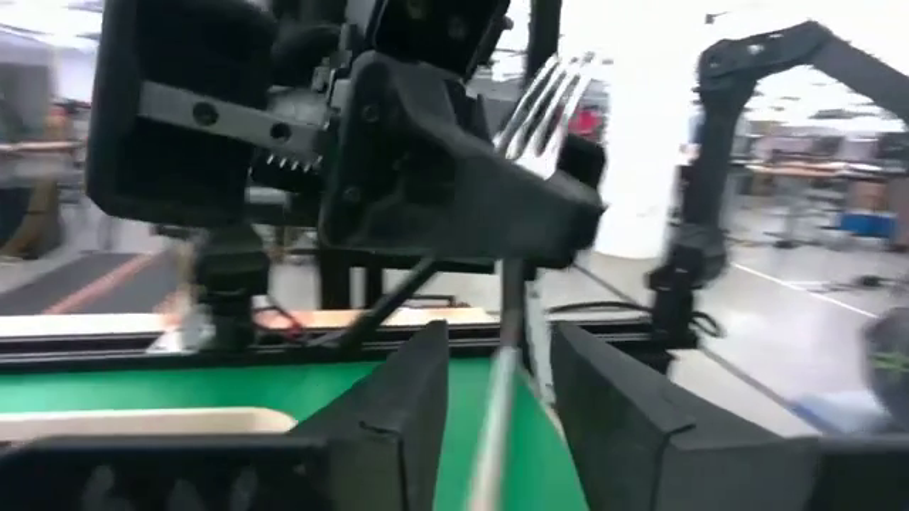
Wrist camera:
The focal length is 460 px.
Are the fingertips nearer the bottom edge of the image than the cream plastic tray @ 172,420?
no
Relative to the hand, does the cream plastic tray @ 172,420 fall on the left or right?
left
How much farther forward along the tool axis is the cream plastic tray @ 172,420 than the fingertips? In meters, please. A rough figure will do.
0.25 m
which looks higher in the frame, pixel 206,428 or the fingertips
the fingertips
